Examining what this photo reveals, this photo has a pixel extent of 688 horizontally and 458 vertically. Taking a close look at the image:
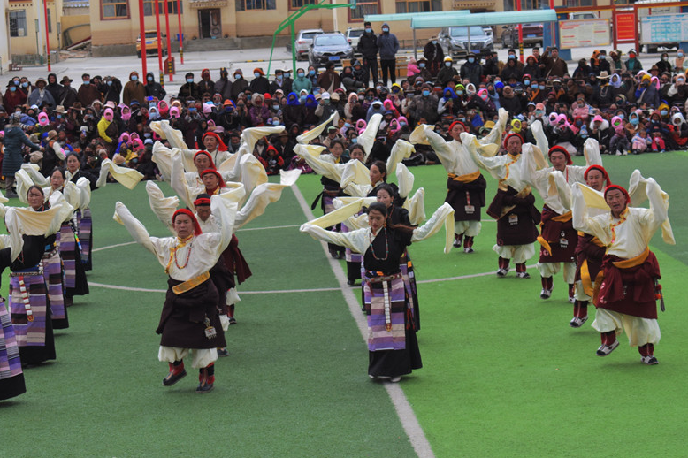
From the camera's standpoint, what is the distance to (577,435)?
8.87 metres

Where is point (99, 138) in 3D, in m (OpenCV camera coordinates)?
(-5.95, -2.21, 26.79)

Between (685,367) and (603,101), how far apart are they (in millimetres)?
18941

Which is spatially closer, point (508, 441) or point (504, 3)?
point (508, 441)

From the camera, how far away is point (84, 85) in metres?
29.8

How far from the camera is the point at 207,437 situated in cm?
921

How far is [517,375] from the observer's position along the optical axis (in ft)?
34.9

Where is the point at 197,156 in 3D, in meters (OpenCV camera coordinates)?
(-1.84, -0.92, 13.86)

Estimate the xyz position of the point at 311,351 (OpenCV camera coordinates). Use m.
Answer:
(-0.35, 1.32, 11.85)

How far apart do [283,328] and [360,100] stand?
1587 cm

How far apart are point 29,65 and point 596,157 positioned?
2081 inches

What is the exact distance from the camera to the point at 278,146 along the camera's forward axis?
27166 millimetres

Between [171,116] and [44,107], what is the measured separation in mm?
3710

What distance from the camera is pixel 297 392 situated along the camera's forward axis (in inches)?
410

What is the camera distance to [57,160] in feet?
79.8

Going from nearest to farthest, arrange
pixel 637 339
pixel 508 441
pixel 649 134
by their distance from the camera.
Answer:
pixel 508 441 < pixel 637 339 < pixel 649 134

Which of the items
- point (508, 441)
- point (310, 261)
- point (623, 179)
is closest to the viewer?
point (508, 441)

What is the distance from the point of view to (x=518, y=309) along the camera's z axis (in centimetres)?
1324

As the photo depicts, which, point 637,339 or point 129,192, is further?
point 129,192

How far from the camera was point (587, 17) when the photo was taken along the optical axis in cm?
5703

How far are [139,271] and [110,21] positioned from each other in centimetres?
5105

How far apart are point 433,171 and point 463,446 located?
1730 cm

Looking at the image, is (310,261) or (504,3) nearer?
(310,261)
